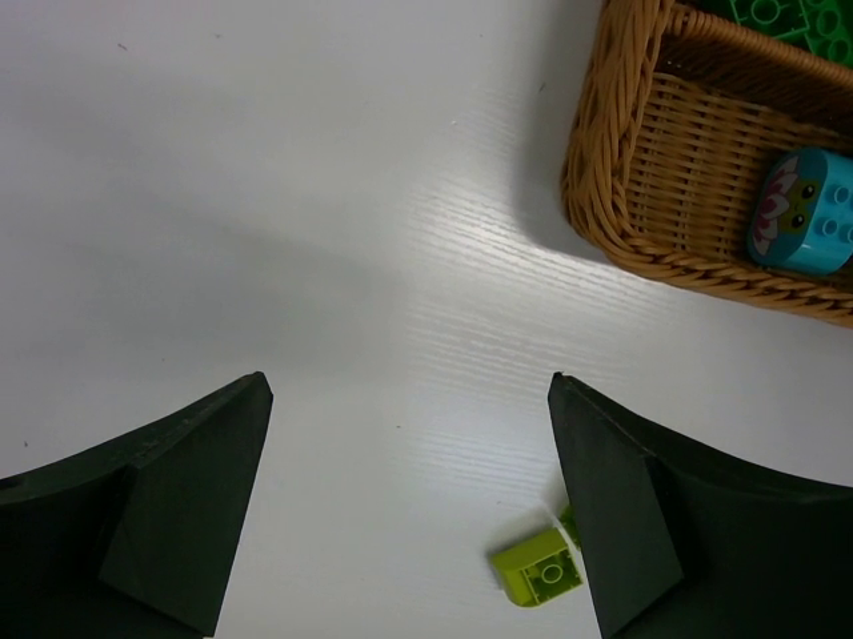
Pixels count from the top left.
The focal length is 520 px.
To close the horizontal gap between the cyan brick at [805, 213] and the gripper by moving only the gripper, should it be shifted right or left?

right

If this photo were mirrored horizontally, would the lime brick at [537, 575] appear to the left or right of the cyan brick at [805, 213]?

right

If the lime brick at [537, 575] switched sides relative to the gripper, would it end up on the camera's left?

yes

